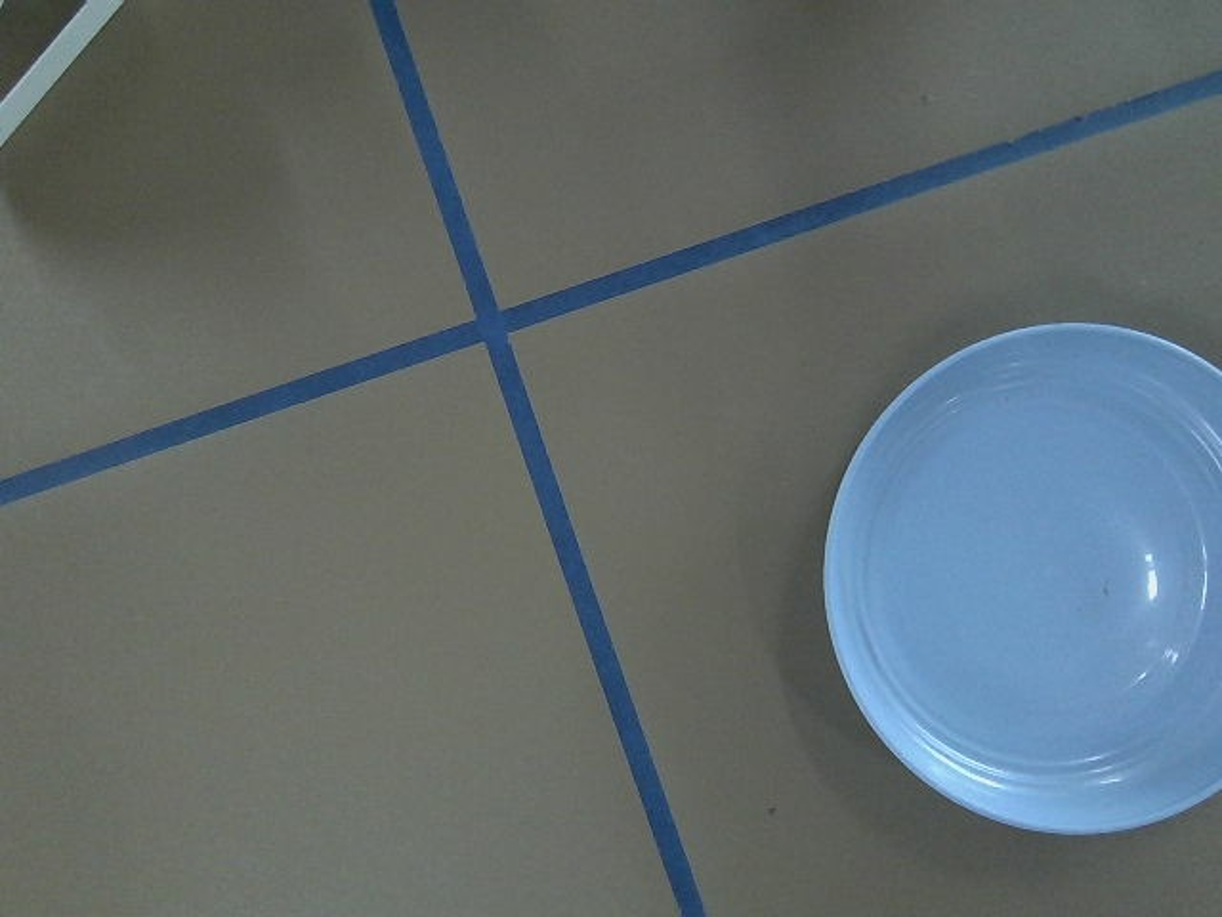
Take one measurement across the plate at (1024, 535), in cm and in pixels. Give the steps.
Real span: about 19.5 cm
Edges: (1023, 329), (1023, 826)
Span in the image = 826 - 329 = 497 px
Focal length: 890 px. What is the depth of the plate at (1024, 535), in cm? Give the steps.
Distance from the camera = focal length * real span / span in the image = 890 * 19.5 / 497 = 34.9 cm
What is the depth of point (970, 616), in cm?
36.2
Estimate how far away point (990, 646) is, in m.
0.361
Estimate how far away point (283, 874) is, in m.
0.362
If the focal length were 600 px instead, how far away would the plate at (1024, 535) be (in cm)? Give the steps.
Distance from the camera = focal length * real span / span in the image = 600 * 19.5 / 497 = 23.5 cm
